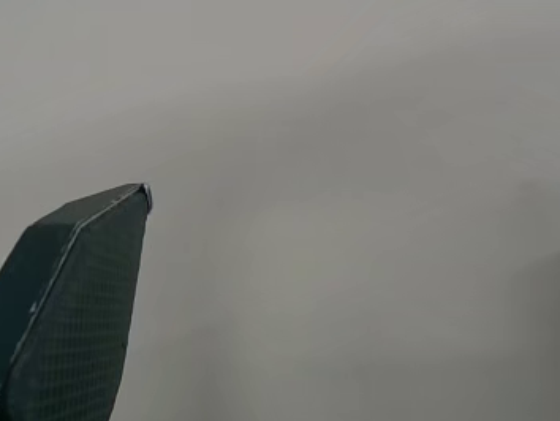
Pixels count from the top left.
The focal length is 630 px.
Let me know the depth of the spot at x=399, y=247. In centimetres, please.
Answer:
11.2
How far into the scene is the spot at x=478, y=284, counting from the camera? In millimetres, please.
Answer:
102
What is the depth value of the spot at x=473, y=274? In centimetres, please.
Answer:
10.4
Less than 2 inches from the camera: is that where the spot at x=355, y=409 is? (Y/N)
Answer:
N
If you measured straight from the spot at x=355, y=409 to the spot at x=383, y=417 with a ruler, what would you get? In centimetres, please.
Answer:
0.5
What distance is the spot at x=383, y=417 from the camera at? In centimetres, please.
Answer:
10.0
